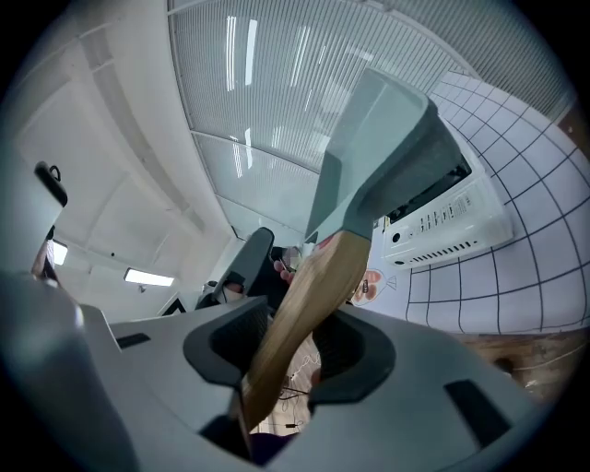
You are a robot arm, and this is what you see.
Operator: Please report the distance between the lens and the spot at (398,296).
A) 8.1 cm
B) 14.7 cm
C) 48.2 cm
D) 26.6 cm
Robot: D
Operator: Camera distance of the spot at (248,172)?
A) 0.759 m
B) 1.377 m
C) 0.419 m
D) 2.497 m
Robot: B
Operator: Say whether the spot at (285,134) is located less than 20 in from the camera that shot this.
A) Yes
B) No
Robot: B
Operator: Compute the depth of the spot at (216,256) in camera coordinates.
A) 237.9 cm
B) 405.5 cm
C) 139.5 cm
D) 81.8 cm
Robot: B
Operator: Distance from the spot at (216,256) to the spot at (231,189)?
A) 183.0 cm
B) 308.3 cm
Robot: B
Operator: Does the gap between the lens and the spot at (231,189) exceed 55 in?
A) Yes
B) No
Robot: A
